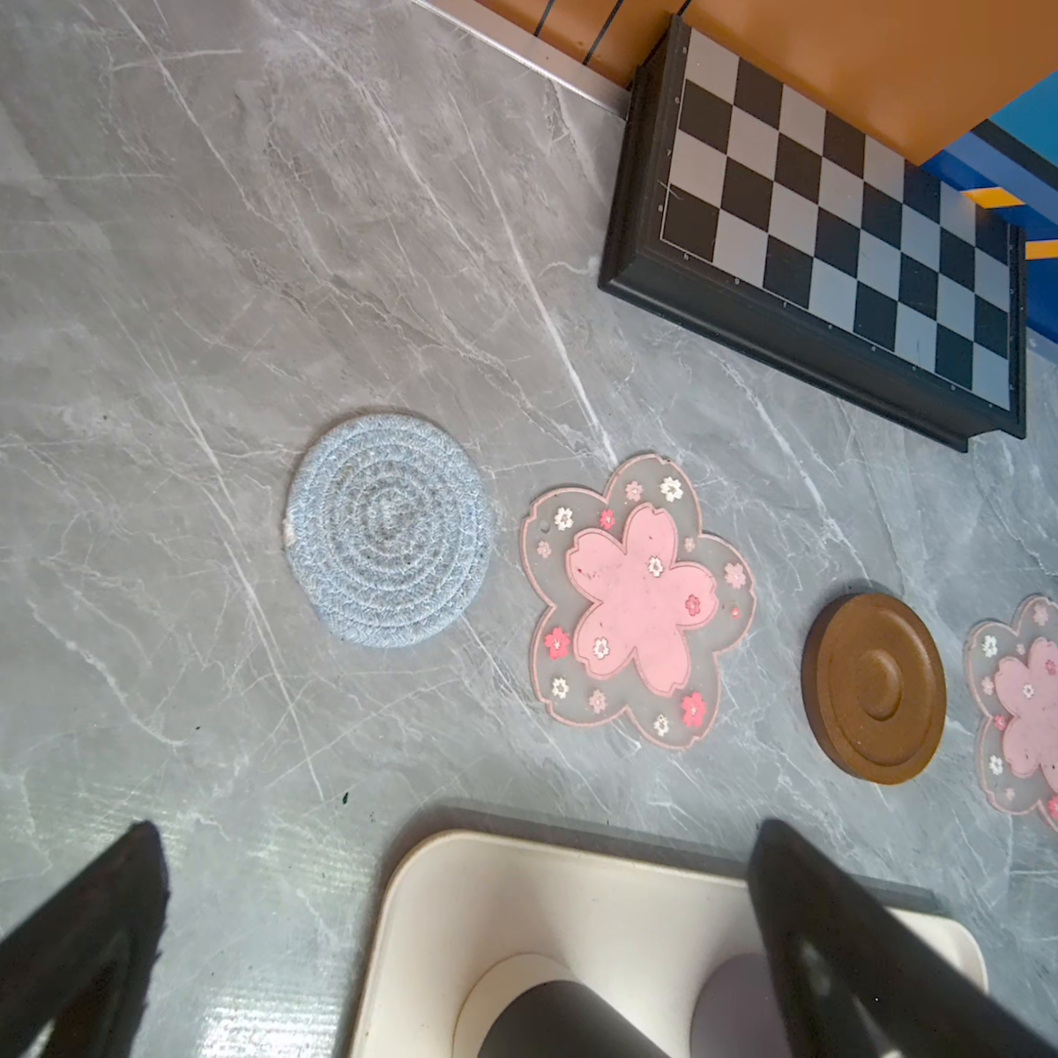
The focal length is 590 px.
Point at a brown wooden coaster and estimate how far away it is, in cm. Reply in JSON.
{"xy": [871, 655], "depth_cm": 37.6}
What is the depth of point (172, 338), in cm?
28.0
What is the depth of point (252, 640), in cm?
27.2
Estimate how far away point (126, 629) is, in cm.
25.7
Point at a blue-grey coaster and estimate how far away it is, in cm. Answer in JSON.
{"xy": [389, 512], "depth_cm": 29.5}
